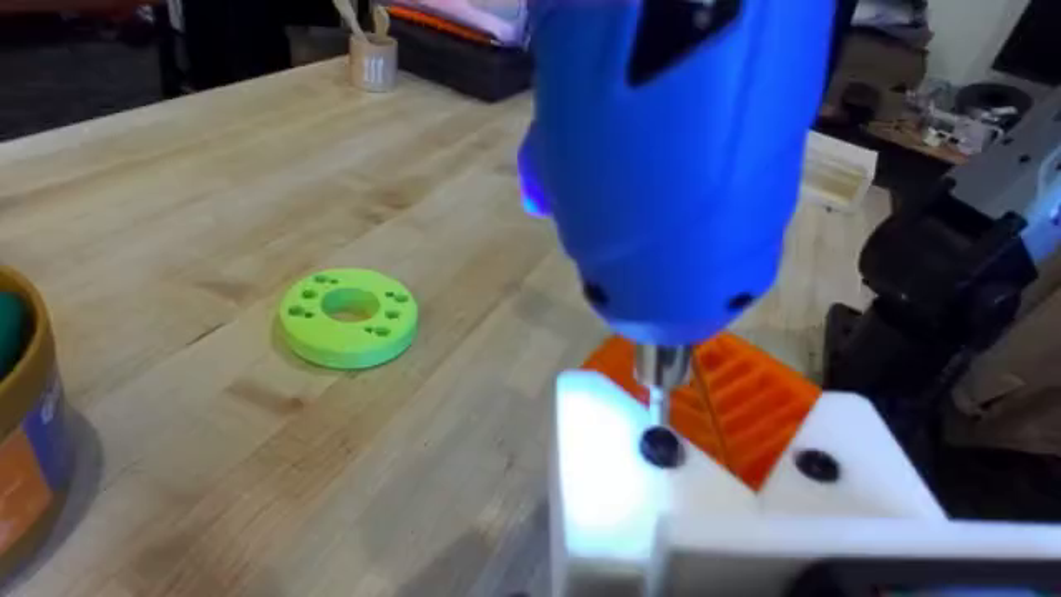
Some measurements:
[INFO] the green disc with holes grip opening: 9 cm.
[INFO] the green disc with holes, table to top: 2 cm.
